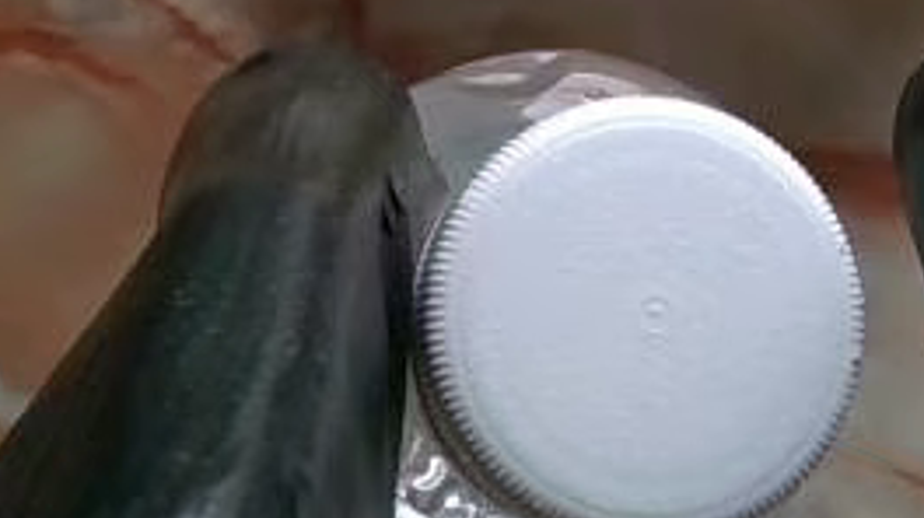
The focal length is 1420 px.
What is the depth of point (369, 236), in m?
0.08
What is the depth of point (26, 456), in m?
0.06
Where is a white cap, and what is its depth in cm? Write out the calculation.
Position in the image: (638, 285)
Endpoints: (421, 322), (862, 322)
Size in the image = 862 - 421 = 441 px
True size ≈ 2.8 cm
Distance from the camera = focal length × true size / size in the image = 1420 × 2.8 / 441 = 9.0 cm
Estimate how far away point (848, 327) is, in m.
0.09
